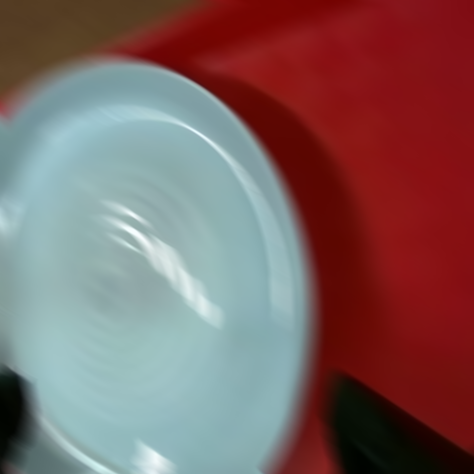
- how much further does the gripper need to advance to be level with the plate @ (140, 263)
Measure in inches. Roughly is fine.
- approximately 3 inches
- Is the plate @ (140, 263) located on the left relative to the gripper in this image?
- yep
